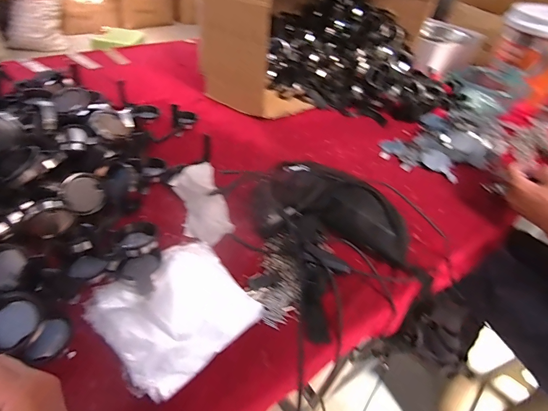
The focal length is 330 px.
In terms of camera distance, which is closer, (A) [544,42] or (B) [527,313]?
(B) [527,313]

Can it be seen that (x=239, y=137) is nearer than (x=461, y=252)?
No

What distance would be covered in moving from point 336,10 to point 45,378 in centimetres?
128.7

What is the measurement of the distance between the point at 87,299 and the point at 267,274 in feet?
0.90

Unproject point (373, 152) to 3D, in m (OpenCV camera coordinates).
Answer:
(0.243, -0.134, 0.850)

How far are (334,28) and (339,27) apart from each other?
15 millimetres

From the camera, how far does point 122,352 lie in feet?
1.35

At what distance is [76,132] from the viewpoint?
0.62 meters

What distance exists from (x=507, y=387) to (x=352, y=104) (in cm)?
99.7

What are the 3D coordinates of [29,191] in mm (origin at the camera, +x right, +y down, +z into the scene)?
(-404, -23, 514)

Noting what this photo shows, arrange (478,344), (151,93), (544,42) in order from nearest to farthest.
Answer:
(151,93) < (544,42) < (478,344)

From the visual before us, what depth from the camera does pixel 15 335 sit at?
40.0 centimetres

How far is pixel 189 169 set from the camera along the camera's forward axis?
0.61 meters

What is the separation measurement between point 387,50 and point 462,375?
1.10m

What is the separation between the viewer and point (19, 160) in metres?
0.48

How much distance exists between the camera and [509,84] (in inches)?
45.30

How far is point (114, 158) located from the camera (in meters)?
0.60

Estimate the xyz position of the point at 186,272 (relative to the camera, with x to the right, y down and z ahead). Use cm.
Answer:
(-13.7, 10.2, 51.2)

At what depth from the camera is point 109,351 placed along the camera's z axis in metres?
0.42

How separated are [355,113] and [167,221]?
627 mm

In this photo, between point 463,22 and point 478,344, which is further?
point 463,22

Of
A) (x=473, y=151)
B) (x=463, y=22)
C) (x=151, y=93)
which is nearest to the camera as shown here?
(x=473, y=151)

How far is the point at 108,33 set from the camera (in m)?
2.10
